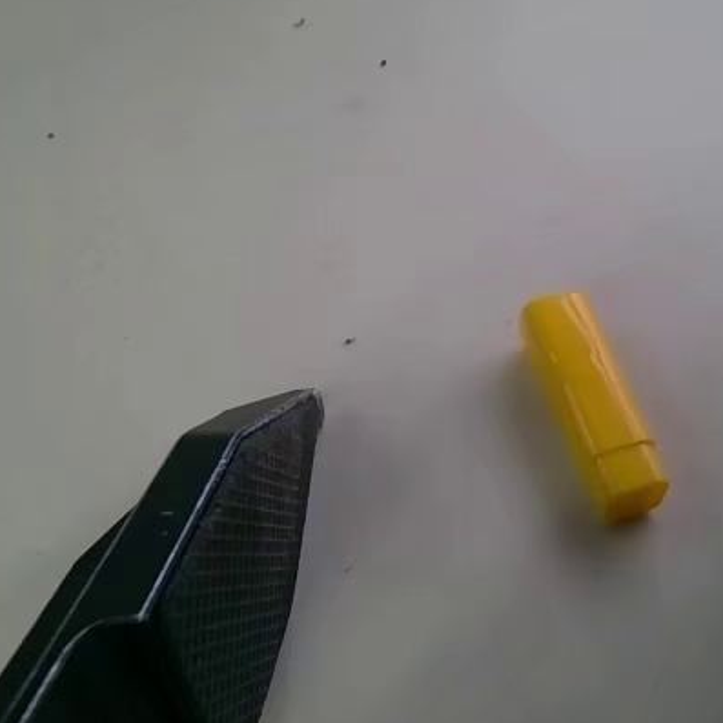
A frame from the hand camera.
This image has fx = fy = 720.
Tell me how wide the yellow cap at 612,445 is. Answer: Around 1.0 cm across.
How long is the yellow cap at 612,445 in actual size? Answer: Approximately 3.4 cm.
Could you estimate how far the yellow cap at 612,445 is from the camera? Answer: Looks like 9.4 cm.
